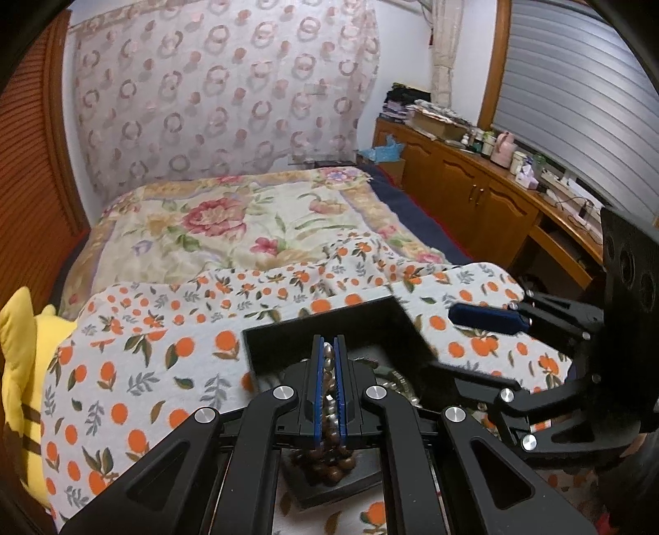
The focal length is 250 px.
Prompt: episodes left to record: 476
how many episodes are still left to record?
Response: 476 episodes

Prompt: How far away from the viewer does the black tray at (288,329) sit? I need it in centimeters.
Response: ~18.3 centimeters

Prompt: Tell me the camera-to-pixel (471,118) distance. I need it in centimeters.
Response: ~141.2 centimeters

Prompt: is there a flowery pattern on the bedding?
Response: yes

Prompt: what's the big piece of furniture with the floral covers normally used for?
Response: sleeping on

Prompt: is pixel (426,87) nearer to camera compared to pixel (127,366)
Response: no

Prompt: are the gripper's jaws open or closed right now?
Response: nearly closed, holding beads

